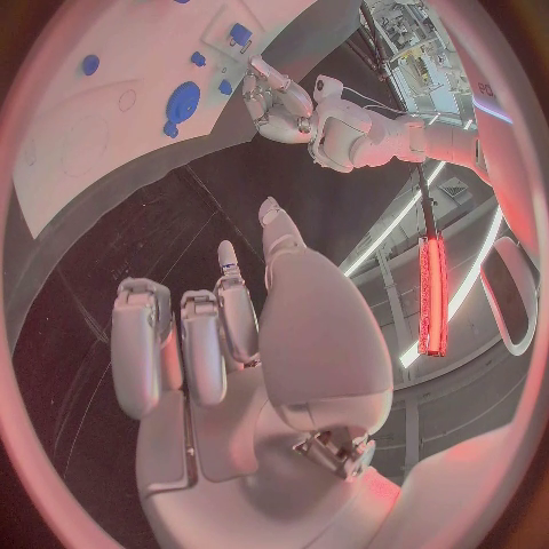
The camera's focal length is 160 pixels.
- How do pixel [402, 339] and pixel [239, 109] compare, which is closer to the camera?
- Pixel [239, 109]
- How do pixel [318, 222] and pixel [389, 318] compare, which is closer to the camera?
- Pixel [318, 222]
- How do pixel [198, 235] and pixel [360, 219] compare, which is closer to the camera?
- Pixel [198, 235]
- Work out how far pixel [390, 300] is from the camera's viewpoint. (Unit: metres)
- Around 1.97 m
